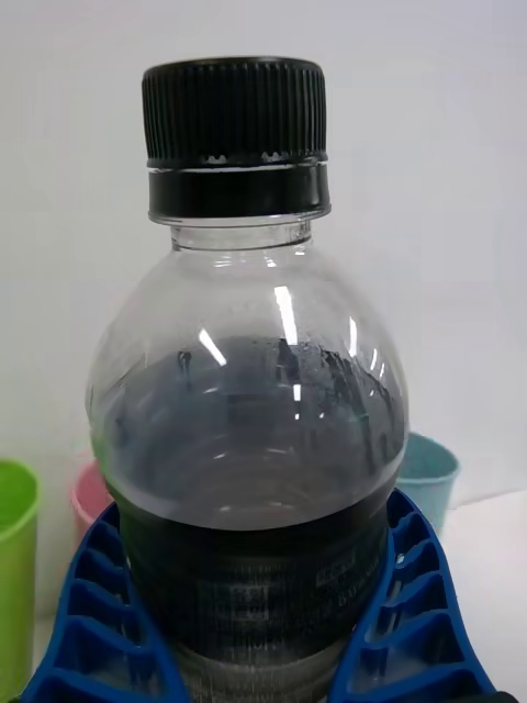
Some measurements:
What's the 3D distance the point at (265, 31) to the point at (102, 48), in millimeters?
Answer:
My estimate is 156 millimeters.
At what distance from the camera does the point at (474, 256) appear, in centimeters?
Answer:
That's 62.8 centimeters.
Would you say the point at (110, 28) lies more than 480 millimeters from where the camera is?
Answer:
No.
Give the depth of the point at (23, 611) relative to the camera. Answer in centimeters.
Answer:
The point at (23, 611) sits about 28.9 centimeters away.
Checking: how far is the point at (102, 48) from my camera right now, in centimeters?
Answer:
It's 37.0 centimeters away.
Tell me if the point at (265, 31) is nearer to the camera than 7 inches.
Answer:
No.
